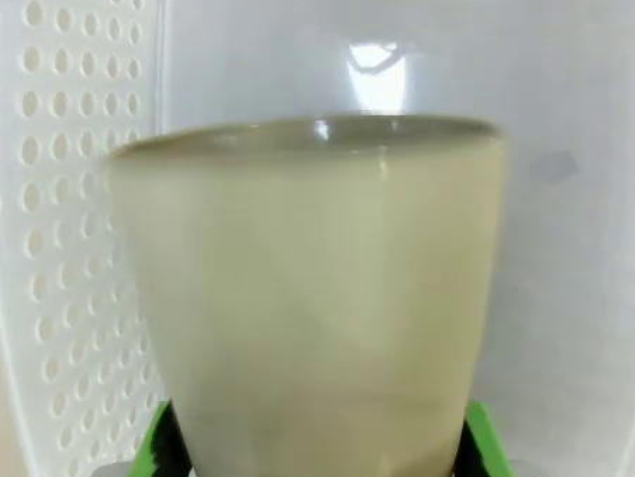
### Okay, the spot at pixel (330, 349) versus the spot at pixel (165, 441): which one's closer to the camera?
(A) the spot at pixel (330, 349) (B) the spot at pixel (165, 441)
(A)

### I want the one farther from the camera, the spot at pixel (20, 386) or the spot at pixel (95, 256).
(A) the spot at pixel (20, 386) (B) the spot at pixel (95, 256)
(B)

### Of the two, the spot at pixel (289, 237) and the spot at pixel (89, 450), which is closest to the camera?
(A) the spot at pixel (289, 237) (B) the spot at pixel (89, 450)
(A)

